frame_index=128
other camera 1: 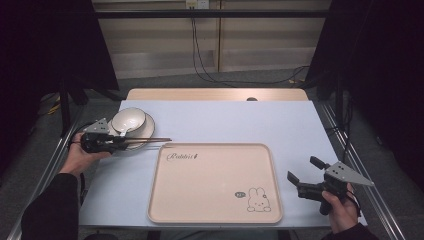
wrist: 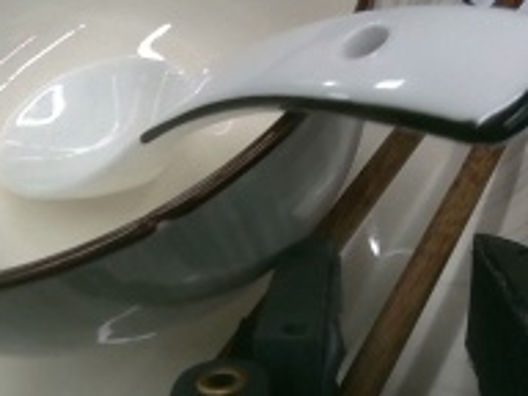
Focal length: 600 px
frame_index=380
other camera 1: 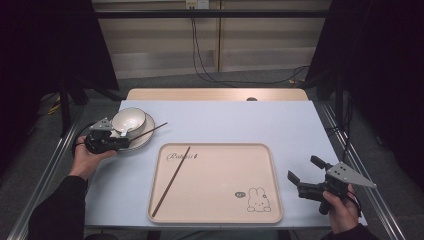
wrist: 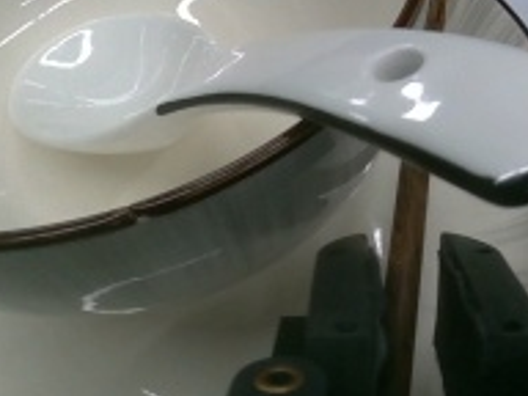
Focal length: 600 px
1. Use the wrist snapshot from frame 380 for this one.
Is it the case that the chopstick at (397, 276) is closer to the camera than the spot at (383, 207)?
yes
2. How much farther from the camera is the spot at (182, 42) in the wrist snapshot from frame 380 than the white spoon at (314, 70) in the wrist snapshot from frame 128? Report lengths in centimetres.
7.0
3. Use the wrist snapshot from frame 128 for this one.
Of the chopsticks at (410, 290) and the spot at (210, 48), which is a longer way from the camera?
spot at (210, 48)
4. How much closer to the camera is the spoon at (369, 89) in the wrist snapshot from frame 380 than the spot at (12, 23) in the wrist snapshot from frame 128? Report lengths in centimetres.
8.8
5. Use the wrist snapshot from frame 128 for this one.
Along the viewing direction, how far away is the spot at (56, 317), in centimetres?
8.3
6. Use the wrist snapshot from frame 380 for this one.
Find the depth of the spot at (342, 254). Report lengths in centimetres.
9.2
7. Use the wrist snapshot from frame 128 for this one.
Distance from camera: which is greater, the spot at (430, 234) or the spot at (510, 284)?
spot at (430, 234)
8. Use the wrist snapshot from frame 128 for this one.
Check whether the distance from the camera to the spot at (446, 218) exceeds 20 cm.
no
